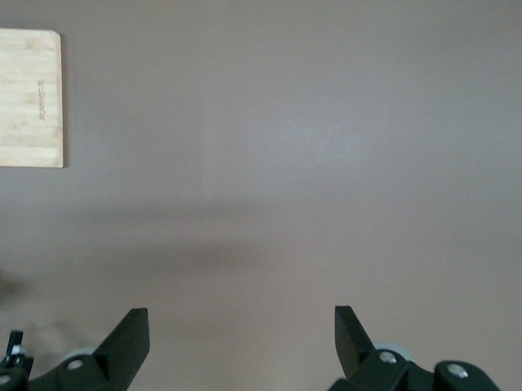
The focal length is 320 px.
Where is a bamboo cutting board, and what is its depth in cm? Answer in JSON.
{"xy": [28, 98], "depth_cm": 55.8}
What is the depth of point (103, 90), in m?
0.57
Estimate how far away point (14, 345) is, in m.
0.57
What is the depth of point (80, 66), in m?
0.56
